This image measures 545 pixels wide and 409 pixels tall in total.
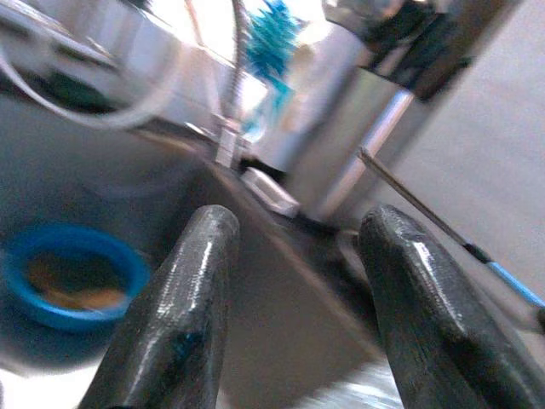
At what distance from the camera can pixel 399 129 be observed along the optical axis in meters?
0.48

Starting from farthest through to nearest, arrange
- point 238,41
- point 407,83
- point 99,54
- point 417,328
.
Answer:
point 407,83
point 99,54
point 238,41
point 417,328

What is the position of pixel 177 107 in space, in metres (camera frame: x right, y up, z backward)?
(-0.149, 0.148, -0.522)

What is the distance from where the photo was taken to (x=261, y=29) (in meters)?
0.36

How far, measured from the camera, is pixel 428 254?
0.224 feet

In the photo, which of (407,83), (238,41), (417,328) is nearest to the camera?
(417,328)

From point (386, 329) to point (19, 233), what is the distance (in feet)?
1.67

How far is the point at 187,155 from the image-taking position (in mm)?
522

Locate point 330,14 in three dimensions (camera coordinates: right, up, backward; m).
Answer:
(0.078, 0.260, -0.459)

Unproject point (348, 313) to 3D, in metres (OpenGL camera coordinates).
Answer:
(0.077, -0.112, -0.345)

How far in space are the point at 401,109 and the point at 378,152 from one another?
0.07 meters

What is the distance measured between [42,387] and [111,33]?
0.40m

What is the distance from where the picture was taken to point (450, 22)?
1.367 ft

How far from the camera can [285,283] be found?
0.39m

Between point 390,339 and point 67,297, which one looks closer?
point 390,339

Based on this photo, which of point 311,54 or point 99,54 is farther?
point 311,54

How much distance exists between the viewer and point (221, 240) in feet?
0.26

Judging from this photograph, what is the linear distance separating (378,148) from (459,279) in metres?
0.45

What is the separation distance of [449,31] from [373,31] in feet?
0.31

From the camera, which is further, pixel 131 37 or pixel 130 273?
pixel 130 273

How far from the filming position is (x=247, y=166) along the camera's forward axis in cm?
54.9

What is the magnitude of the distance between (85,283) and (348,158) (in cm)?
39.9

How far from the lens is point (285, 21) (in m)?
0.38
